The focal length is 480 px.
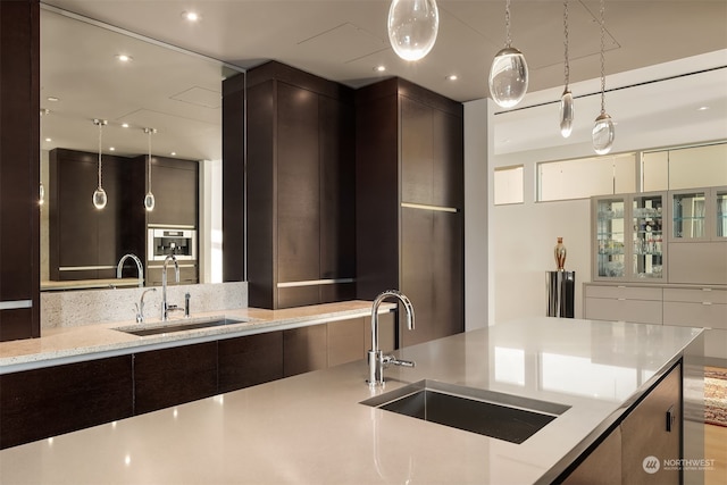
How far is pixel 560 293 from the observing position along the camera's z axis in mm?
6543

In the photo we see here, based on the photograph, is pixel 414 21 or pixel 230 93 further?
pixel 230 93

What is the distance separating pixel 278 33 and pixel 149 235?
1.59 meters

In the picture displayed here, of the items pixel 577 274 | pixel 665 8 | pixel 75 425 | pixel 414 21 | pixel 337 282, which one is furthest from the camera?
pixel 577 274

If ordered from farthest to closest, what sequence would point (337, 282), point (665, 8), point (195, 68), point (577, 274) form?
point (577, 274) > point (337, 282) > point (195, 68) > point (665, 8)

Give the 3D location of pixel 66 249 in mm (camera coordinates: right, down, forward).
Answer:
(-1760, 40, 2855)

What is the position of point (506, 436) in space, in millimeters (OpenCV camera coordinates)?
(420, 572, 1418)

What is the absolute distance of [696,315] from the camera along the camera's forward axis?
218 inches

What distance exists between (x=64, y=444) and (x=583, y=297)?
21.2 feet

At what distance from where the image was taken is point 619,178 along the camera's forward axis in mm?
6582

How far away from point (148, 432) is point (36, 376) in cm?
132

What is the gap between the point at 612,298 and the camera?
6.12 meters

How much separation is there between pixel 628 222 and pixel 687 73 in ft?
7.22

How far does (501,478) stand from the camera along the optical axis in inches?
35.8

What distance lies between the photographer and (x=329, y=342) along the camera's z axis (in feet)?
11.1

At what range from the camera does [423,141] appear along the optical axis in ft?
13.9

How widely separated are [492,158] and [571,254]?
2.94m

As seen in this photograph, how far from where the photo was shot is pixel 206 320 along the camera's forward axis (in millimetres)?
3203

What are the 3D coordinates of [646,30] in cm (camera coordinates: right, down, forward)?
(184, -138, 313)

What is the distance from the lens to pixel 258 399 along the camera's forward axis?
4.55 ft

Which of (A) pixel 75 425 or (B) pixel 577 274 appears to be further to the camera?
(B) pixel 577 274

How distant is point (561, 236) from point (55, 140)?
624 cm

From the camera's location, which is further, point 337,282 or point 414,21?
point 337,282
